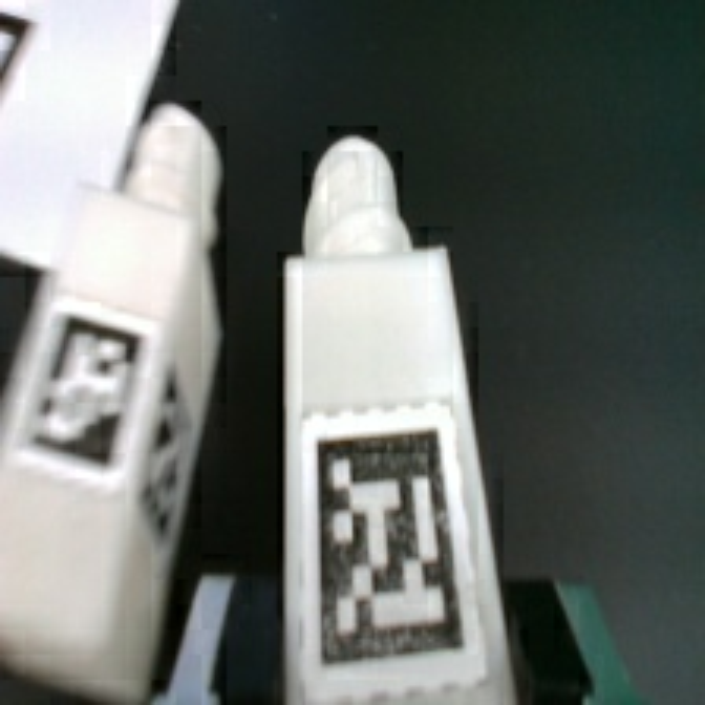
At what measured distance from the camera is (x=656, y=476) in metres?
0.14

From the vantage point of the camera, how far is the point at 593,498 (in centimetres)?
13.8

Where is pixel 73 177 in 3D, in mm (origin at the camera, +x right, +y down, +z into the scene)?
(-90, -30, 159)

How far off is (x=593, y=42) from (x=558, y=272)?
0.240 feet

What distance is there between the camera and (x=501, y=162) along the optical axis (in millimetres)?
174

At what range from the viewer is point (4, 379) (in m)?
0.14

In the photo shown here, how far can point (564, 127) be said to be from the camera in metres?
0.18

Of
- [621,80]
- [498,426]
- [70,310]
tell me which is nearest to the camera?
[70,310]

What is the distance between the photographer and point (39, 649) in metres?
0.09

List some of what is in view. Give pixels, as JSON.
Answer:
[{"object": "white leg", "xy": [385, 379]}]

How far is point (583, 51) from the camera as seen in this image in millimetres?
197

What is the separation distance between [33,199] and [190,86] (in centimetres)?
5.3

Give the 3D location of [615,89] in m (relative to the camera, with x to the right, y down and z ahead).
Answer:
(0.099, -0.055, 0.191)

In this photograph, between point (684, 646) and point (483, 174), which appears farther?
point (483, 174)

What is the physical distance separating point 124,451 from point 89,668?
23 millimetres

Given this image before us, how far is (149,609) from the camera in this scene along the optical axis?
111 millimetres

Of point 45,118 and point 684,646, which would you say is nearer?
point 684,646

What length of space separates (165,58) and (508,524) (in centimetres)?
14.5
